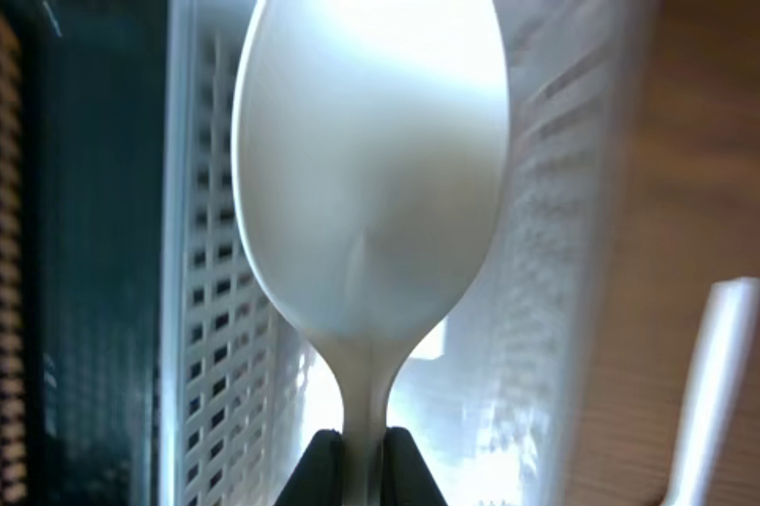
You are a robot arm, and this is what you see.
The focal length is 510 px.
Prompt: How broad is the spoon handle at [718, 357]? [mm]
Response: 19 mm.

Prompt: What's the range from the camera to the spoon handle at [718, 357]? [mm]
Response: 212 mm.

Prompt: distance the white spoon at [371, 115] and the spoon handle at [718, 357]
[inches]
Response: 7.7 in.

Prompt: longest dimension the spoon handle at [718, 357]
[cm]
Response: 10.2 cm.

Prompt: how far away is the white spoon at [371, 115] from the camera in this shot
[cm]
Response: 10.0 cm.

